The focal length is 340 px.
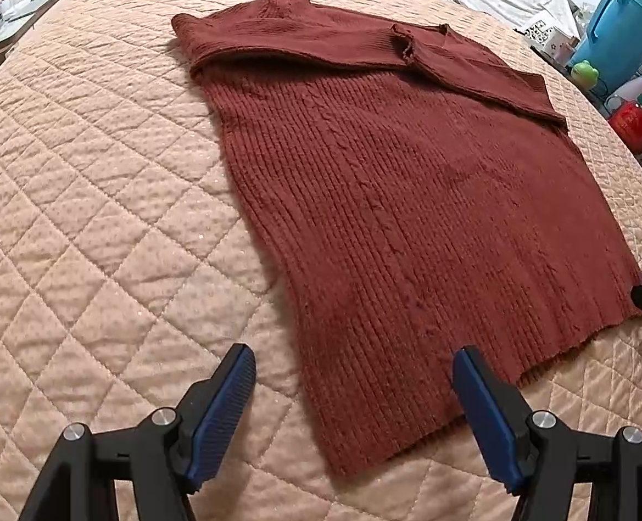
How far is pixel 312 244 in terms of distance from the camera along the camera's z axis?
14.3 centimetres

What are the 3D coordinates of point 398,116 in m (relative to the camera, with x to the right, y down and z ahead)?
(0.050, -0.096, 0.205)

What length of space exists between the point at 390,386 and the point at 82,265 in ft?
0.46

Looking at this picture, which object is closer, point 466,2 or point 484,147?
point 484,147

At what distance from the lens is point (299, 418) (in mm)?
116

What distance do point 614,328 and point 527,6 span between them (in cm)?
227.5

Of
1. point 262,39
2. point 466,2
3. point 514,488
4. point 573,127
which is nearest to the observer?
point 514,488

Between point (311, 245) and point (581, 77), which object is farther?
point (581, 77)

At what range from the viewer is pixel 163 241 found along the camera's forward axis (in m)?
0.14

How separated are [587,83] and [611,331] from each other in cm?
62.9

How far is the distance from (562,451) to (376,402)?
7.4 cm

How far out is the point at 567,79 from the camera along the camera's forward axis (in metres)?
0.47

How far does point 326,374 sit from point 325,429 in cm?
2.1

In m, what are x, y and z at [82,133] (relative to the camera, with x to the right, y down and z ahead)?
(-0.146, -0.075, 0.156)

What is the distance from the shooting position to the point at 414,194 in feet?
0.56

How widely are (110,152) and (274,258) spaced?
0.11 metres

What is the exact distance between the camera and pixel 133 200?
5.65 inches

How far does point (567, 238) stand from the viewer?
0.614 feet

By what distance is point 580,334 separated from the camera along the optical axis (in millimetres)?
149

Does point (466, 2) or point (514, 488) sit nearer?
point (514, 488)

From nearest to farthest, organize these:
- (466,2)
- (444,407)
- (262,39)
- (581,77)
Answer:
(444,407) < (262,39) < (581,77) < (466,2)

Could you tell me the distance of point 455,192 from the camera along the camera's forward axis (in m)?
0.18

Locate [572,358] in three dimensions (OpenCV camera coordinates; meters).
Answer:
(0.145, 0.058, 0.151)
